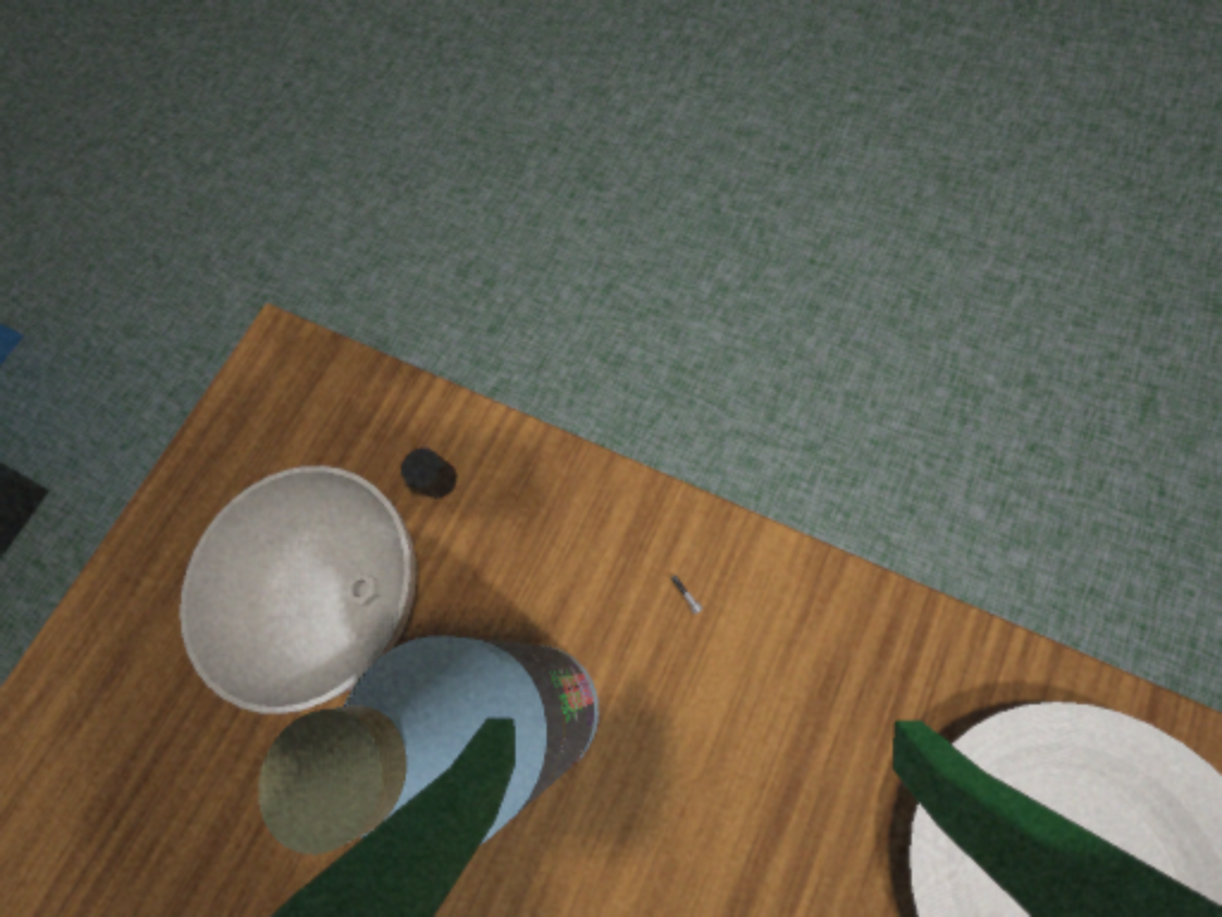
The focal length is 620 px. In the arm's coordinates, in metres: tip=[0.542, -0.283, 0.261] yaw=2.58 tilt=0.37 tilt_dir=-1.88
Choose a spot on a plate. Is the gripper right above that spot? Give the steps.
Plate: pixel (1089, 786)
Spot straight below the gripper: (697, 687)
Error right in the picture ≈ 0.182 m
Error up in the picture ≈ -0.041 m
Picture right, in the arm's axes = (cos(yaw), sin(yaw)) = (cos(2.58), sin(2.58)) = (-0.846, 0.533)
Picture up, in the arm's axes = (-sin(yaw), cos(yaw)) = (-0.533, -0.846)
Move = error right · picture right + error up · picture up = 0.182 · (-0.846, 0.533) + (-0.041) · (-0.533, -0.846) = (-0.132, 0.132) m
Goal = tip + move = (0.542, -0.283) + (-0.132, 0.132) = (0.410, -0.151) m
Distance to move = √((-0.132)² + 0.132²) = 0.187 m
Lined up (within 0.02 m)? 0.187 ≥ 0.02, so no
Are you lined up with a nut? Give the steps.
Nut: pixel (356, 586)
Spot straight below the gripper: (697, 687)
Error right in the picture ≈ -0.196 m
Error up in the picture ≈ 0.053 m
Picture right, in the arm's axes = (cos(yaw), sin(yaw)) = (cos(2.58), sin(2.58)) = (-0.846, 0.533)
Picture up, in the arm's axes = (-sin(yaw), cos(yaw)) = (-0.533, -0.846)
Move = error right · picture right + error up · picture up = -0.196 · (-0.846, 0.533) + 0.053 · (-0.533, -0.846) = (0.138, -0.149) m
Goal = tip + move = (0.542, -0.283) + (0.138, -0.149) = (0.680, -0.432) m
Distance to move = √(0.138² + (-0.149)²) = 0.203 m
Lined up (within 0.02 m)? 0.203 ≥ 0.02, so no
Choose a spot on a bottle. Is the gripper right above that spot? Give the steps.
Bottle: pixel (435, 717)
Spot straight below the gripper: (697, 687)
Error right in the picture ≈ -0.073 m
Error up in the picture ≈ -0.002 m
Picture right, in the arm's axes = (cos(yaw), sin(yaw)) = (cos(2.58), sin(2.58)) = (-0.846, 0.533)
Picture up, in the arm's axes = (-sin(yaw), cos(yaw)) = (-0.533, -0.846)
Move = error right · picture right + error up · picture up = -0.073 · (-0.846, 0.533) + (-0.002) · (-0.533, -0.846) = (0.063, -0.037) m
Goal = tip + move = (0.542, -0.283) + (0.063, -0.037) = (0.605, -0.320) m
Distance to move = √(0.063² + (-0.037)²) = 0.073 m
Lined up (within 0.02 m)? 0.073 ≥ 0.02, so no
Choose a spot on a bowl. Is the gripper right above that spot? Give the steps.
Bowl: pixel (292, 588)
Spot straight below the gripper: (697, 687)
Error right in the picture ≈ -0.240 m
Error up in the picture ≈ 0.052 m
Picture right, in the arm's axes = (cos(yaw), sin(yaw)) = (cos(2.58), sin(2.58)) = (-0.846, 0.533)
Picture up, in the arm's axes = (-sin(yaw), cos(yaw)) = (-0.533, -0.846)
Move = error right · picture right + error up · picture up = -0.240 · (-0.846, 0.533) + 0.052 · (-0.533, -0.846) = (0.175, -0.172) m
Goal = tip + move = (0.542, -0.283) + (0.175, -0.172) = (0.717, -0.455) m
Distance to move = √(0.175² + (-0.172)²) = 0.245 m
Lined up (within 0.02 m)? 0.245 ≥ 0.02, so no
